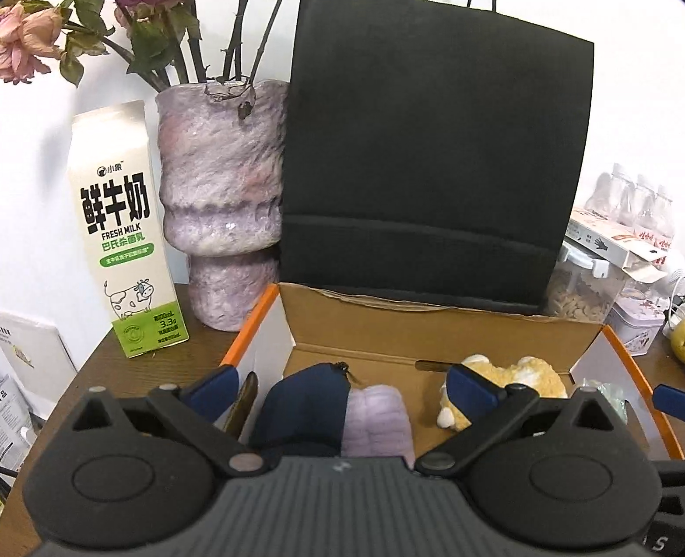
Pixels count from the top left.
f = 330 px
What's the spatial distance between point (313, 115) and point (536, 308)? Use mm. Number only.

269

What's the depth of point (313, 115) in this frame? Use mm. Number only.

228

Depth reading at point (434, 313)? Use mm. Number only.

265

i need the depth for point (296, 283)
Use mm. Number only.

292

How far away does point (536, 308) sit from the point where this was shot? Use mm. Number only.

281

